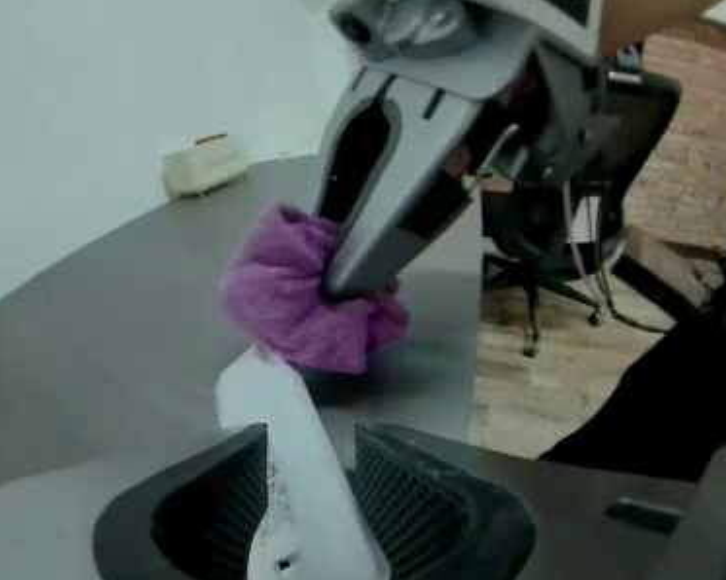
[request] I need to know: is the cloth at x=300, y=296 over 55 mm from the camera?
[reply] Yes
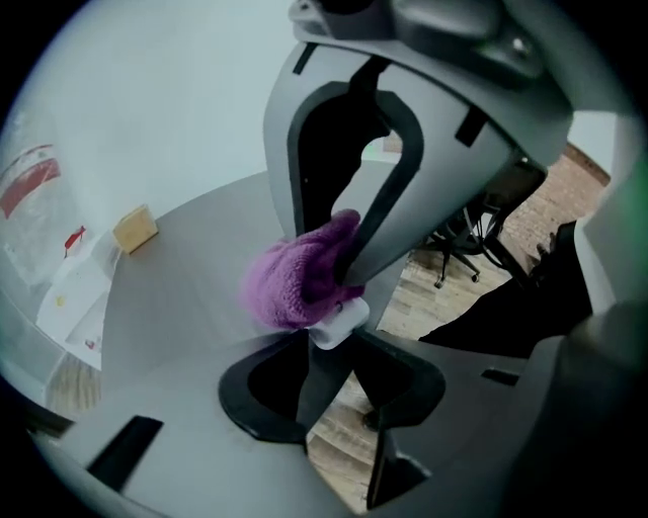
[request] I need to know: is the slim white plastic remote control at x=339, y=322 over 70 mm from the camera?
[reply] Yes
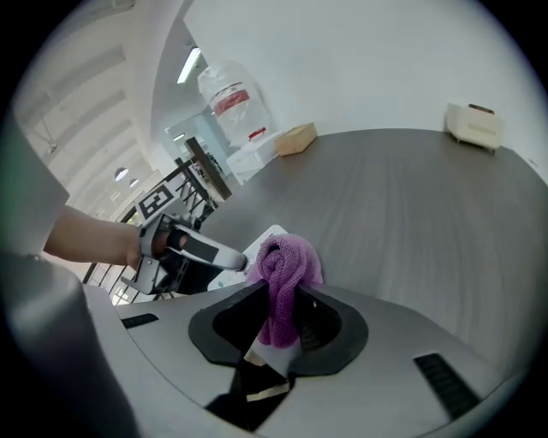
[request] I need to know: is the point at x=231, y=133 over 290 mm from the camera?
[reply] Yes
